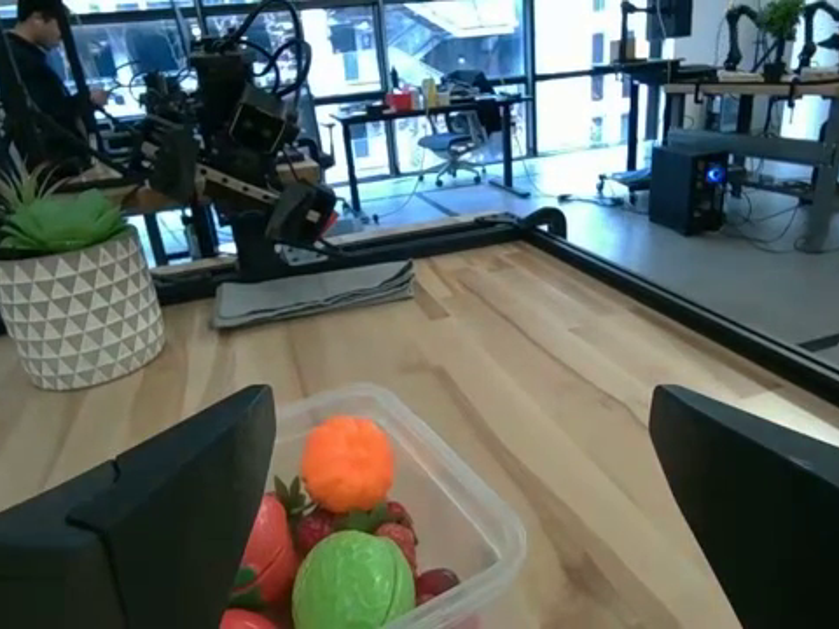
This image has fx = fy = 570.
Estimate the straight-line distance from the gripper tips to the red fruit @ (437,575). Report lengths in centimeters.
19.6 cm.

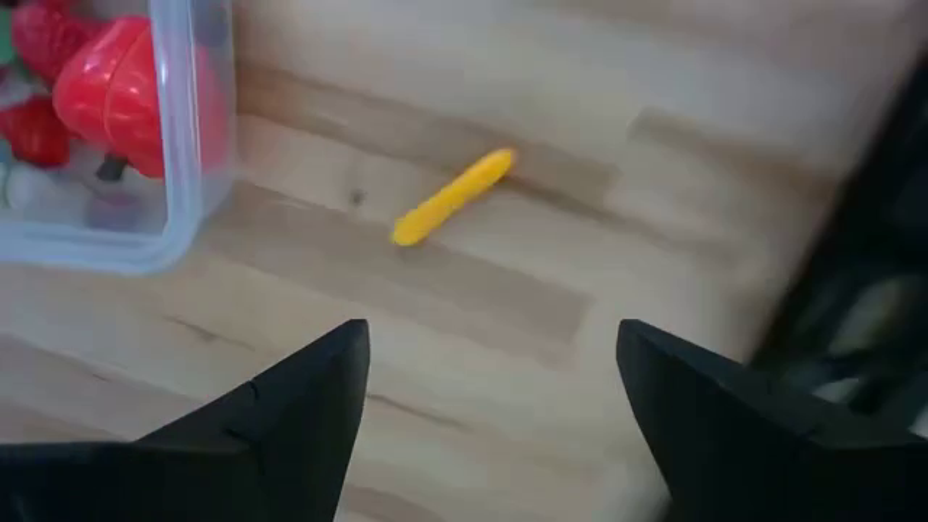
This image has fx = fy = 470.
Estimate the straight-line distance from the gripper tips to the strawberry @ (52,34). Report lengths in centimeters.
22.6 cm.

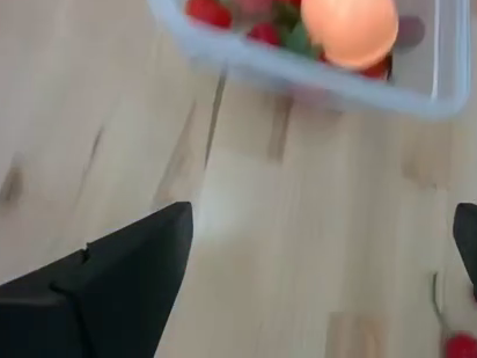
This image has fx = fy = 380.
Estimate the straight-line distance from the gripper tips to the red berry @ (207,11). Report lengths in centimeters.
14.5 cm.

